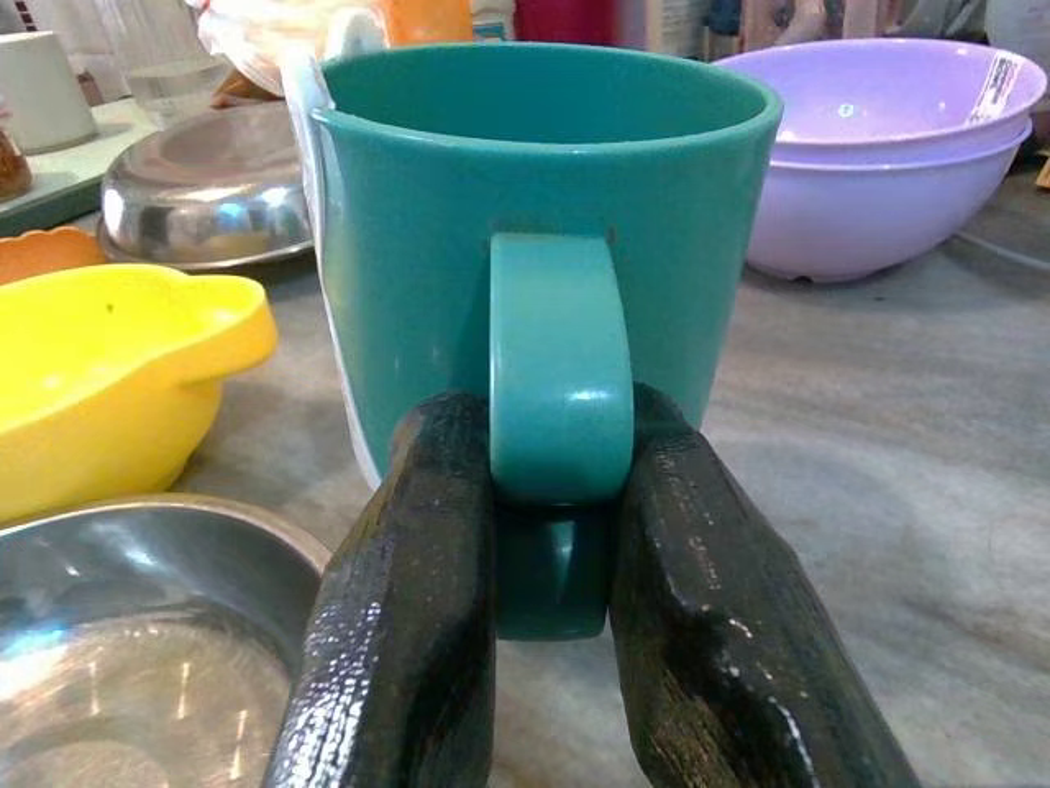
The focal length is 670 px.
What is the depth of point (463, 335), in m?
0.098
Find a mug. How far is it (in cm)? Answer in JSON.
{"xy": [534, 217], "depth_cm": 8.7}
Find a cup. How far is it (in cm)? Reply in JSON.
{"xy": [53, 119], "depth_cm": 57.2}
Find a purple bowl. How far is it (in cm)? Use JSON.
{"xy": [865, 99], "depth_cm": 30.2}
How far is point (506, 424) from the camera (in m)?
0.066
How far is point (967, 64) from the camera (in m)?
0.272
